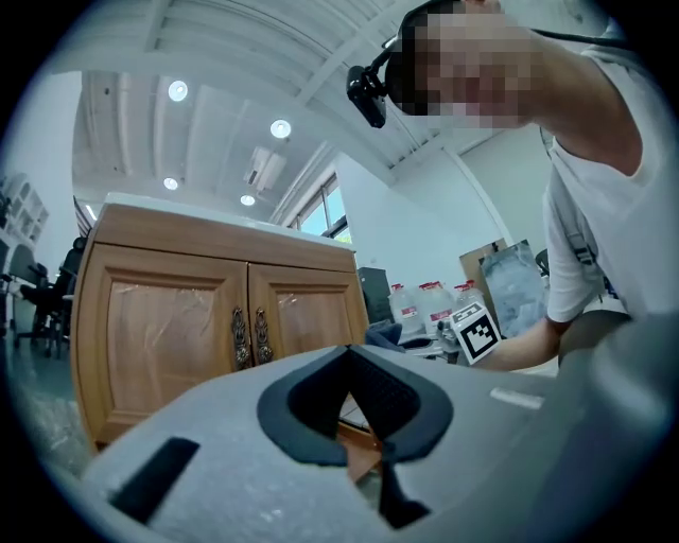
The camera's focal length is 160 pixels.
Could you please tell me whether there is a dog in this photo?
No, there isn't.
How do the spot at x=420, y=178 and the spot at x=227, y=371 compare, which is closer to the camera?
spot at x=227, y=371
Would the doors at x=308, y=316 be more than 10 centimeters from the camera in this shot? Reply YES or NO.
YES
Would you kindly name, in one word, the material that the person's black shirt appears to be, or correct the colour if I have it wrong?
White
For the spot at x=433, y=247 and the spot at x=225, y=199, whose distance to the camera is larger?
spot at x=225, y=199
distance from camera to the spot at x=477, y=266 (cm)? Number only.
163
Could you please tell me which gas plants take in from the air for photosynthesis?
Carbon dioxide
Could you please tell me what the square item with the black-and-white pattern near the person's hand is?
A fiducial marker tag
